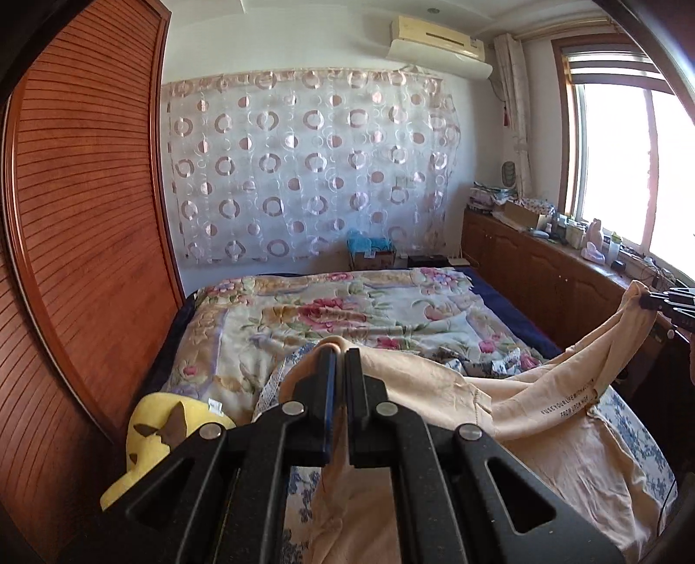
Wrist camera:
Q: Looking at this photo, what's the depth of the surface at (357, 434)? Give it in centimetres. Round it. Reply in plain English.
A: The distance from the camera to the surface at (357, 434) is 7 centimetres.
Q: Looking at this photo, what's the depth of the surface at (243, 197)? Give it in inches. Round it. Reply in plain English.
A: The surface at (243, 197) is at a depth of 67 inches.
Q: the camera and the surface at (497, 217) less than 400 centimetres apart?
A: yes
